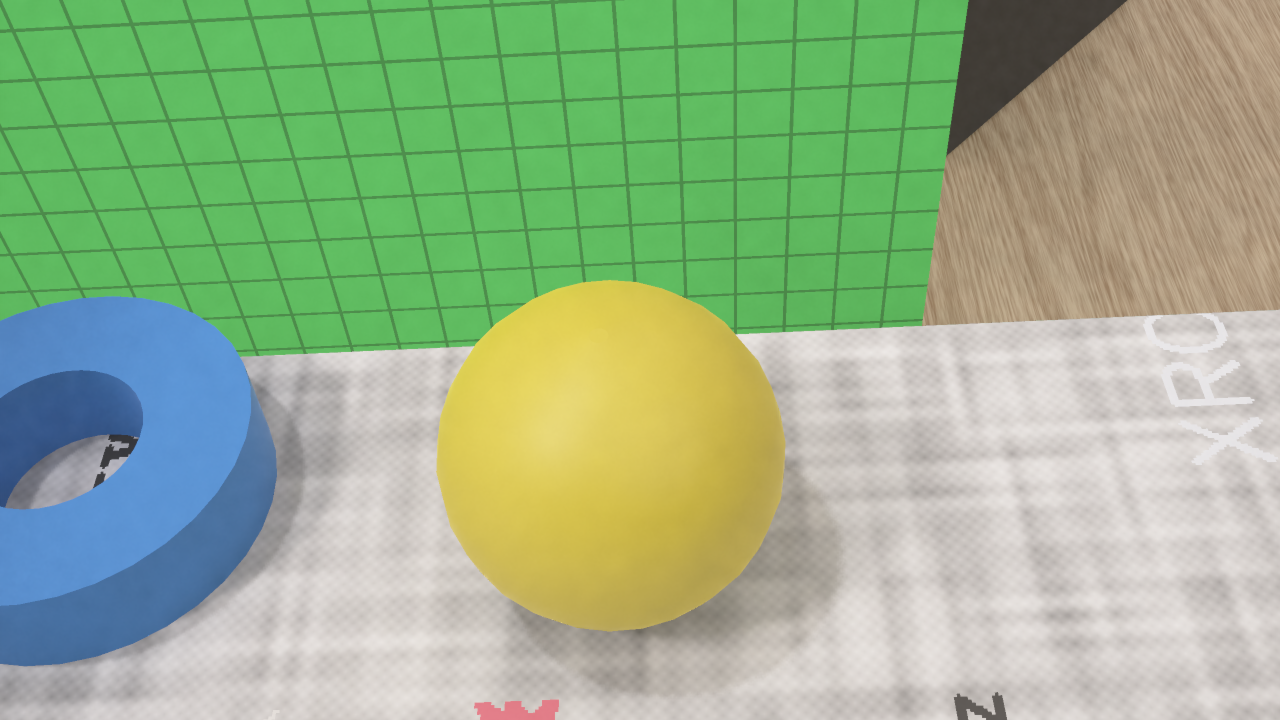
how much deeper in the frame is pixel (131, 364) than the ball near (610, 455)
In centimeters, please. A rough figure will do. Don't use digits.
six centimetres
From where this photo was taken, how far away is pixel (540, 573)? In centimeters, please. A rough figure will do. Don't use digits.
twenty-one centimetres
Which sits closer to the camera, pixel (306, 602) or pixel (883, 217), in this frame?
pixel (306, 602)
